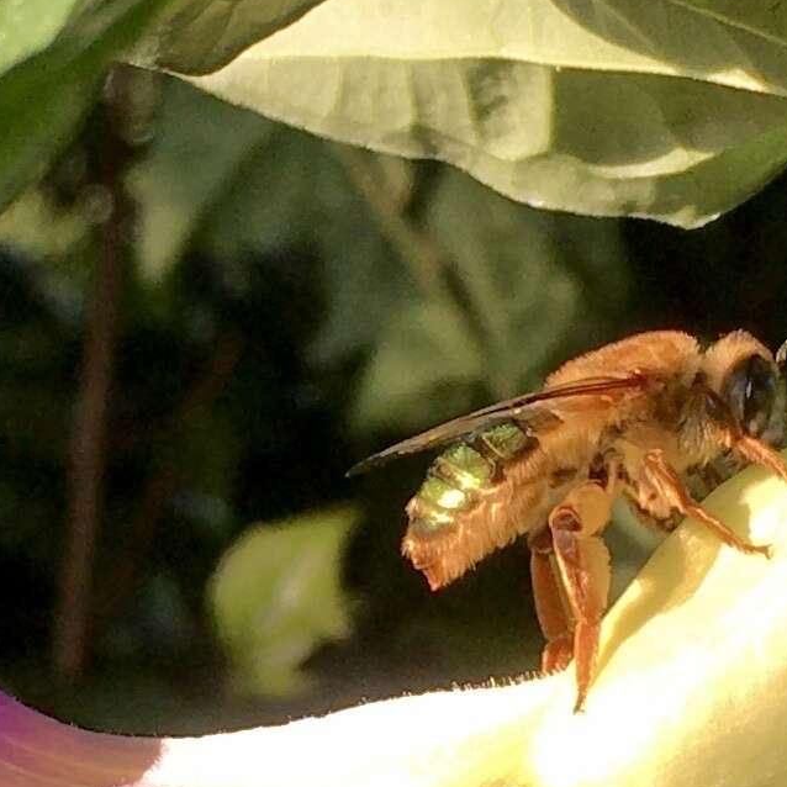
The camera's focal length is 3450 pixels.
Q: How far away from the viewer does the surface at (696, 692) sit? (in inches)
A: 4.3 in
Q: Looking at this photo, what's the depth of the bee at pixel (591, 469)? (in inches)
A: 4.9 in
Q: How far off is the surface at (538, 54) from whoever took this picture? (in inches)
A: 4.9 in
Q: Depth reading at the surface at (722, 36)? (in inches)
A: 4.6 in
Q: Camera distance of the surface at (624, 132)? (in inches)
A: 5.0 in
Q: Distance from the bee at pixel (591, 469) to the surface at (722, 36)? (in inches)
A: 0.7 in
